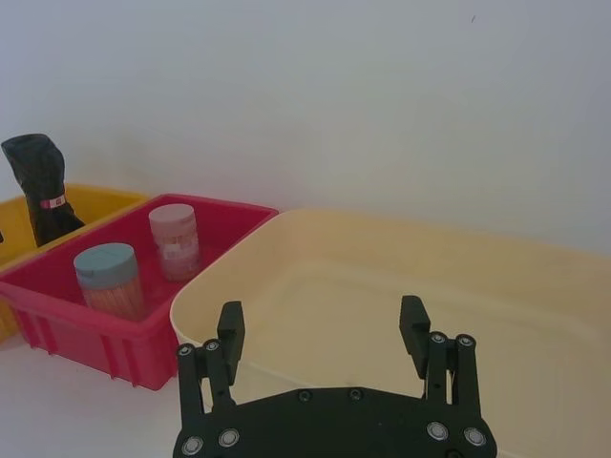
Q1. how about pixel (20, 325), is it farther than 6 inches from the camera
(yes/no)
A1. Yes

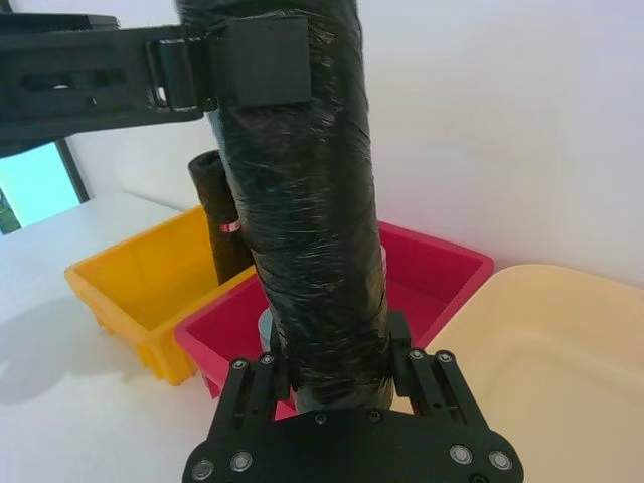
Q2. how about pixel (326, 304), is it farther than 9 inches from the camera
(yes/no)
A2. No

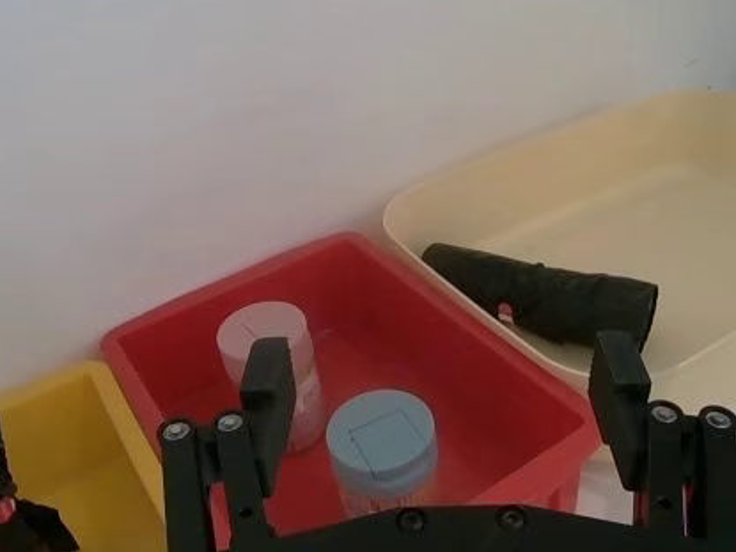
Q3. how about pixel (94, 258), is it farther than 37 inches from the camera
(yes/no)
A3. No

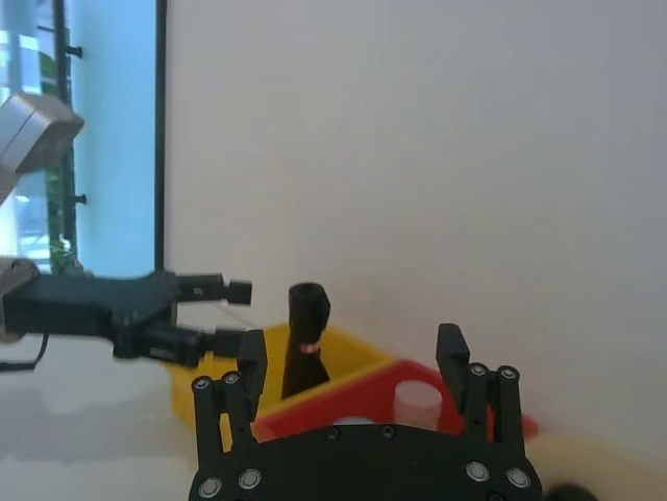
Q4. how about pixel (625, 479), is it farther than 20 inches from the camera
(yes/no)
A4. No

